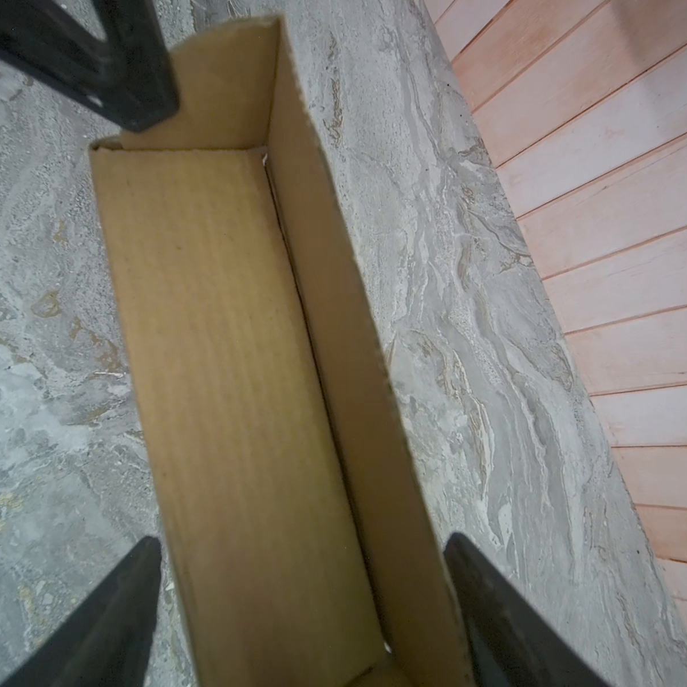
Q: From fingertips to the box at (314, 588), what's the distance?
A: 1.6 centimeters
